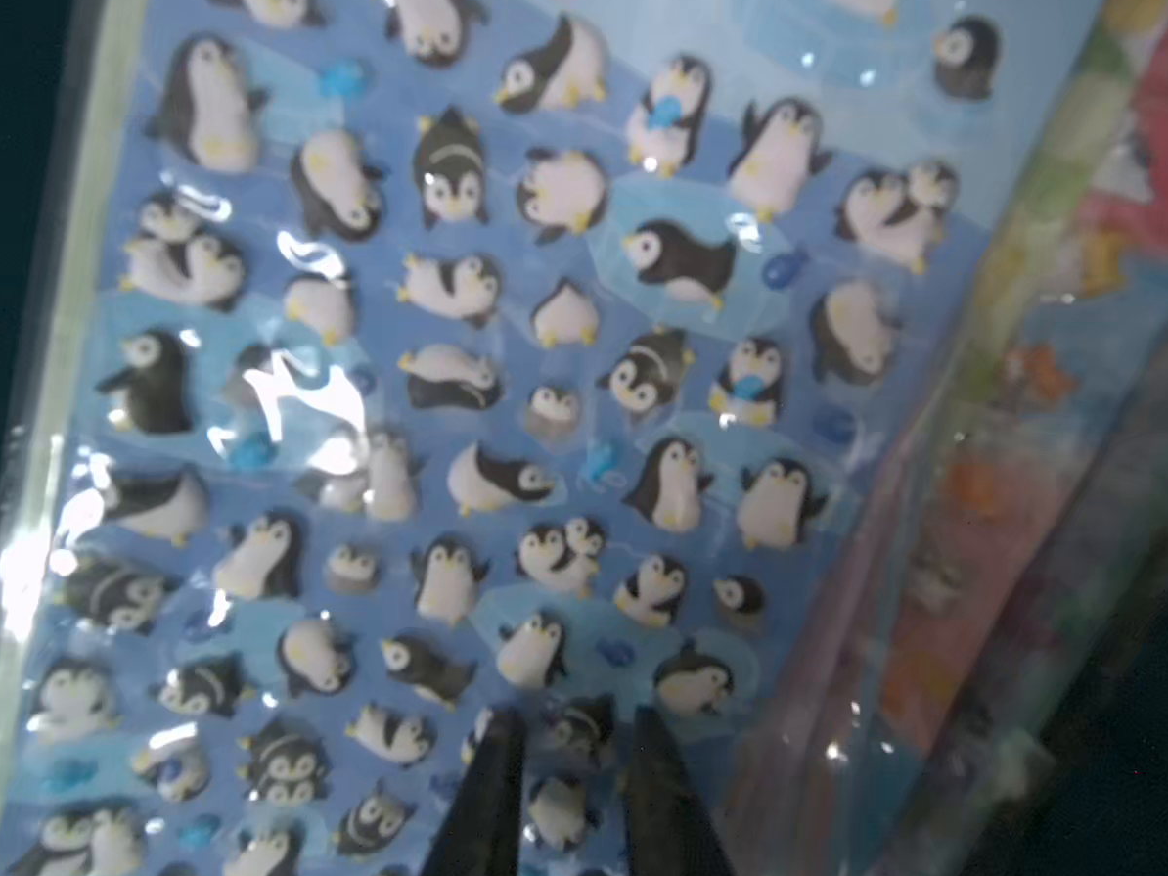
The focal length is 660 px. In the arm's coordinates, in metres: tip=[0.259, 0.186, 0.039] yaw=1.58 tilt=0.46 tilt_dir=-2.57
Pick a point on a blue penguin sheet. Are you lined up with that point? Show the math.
Blue penguin sheet: at (461, 316)
Where the gripper would land: (586, 745)
Offset right in the picture ≈ -0.014 m
Offset up in the picture ≈ 0.060 m
Picture right, in the arm's axes = (cos(yaw), sin(yaw)) = (cos(1.58), sin(1.58)) = (-0.009, 1.000)
Picture up, in the arm's axes = (-sin(yaw), cos(yaw)) = (-1.000, -0.009)
Move = offset right * picture right + offset up * picture up = -0.014 * (-0.009, 1.000) + 0.060 * (-1.000, -0.009) = (-0.060, -0.015) m
New position = tip + move = (0.259, 0.186) + (-0.060, -0.015) = (0.199, 0.171) m
Distance to move = sqrt((-0.060)^2 + (-0.015)^2) = 0.062 m
Lined up (within 0.02 m)? 0.062 >= 0.02, so no
